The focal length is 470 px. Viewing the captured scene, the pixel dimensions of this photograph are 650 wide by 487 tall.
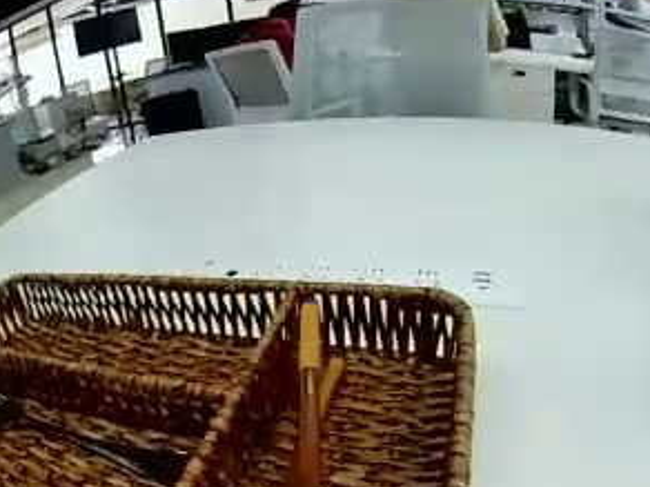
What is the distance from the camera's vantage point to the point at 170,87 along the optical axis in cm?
394.7

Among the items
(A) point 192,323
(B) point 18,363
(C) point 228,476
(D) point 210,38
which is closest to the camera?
(C) point 228,476

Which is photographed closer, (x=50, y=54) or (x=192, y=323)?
(x=192, y=323)

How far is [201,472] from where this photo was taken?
15.5 centimetres

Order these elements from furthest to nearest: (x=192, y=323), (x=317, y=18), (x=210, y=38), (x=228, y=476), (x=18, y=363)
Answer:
(x=210, y=38), (x=317, y=18), (x=192, y=323), (x=18, y=363), (x=228, y=476)

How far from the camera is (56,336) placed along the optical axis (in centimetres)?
31.8

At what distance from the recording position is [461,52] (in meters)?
0.946

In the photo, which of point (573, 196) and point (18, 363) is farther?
point (573, 196)

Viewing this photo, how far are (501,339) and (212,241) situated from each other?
28.4 centimetres

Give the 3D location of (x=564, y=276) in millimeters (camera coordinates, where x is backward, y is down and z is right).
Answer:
(-341, 20, 190)

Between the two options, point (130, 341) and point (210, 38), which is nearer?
point (130, 341)

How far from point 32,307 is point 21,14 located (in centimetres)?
637.3

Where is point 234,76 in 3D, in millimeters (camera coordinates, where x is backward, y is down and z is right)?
(-1948, -741, -379)

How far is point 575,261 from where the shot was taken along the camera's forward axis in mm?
360

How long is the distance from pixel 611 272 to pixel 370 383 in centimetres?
24.1

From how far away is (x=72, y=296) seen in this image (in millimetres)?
316

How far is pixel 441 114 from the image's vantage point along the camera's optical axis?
3.256ft

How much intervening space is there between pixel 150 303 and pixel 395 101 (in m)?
0.855

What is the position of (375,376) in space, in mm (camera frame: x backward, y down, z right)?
(-252, 73, 28)

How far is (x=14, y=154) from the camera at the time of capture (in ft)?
13.315

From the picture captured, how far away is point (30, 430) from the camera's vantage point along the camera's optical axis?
0.229 meters

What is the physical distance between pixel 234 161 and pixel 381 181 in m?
0.259

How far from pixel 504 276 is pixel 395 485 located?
209mm
